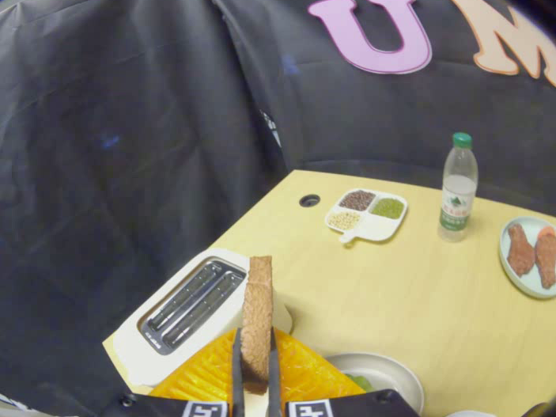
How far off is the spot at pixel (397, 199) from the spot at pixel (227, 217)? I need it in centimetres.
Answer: 54.8 cm
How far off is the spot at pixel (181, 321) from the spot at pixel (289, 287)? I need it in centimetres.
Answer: 23.7 cm
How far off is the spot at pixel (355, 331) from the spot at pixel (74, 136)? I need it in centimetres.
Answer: 77.8 cm
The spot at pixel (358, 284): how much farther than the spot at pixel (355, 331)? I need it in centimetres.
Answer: 7.1 cm
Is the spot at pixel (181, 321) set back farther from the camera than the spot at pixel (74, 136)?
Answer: no
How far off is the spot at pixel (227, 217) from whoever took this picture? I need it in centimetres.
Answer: 85.9 cm
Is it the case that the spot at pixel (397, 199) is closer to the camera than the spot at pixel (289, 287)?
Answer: no
